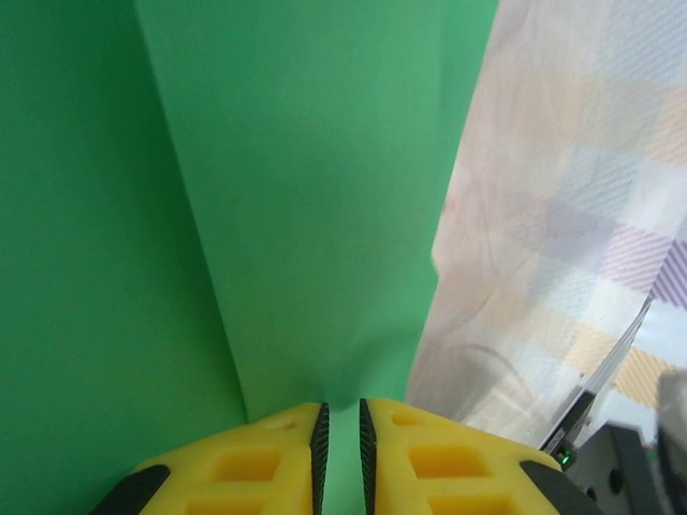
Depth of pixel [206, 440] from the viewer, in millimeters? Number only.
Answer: 70
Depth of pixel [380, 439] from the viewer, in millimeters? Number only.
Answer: 69
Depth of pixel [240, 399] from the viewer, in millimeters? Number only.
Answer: 74
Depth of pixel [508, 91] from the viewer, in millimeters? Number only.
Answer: 96
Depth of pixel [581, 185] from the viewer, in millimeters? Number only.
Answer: 159
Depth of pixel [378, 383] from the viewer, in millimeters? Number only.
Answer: 108
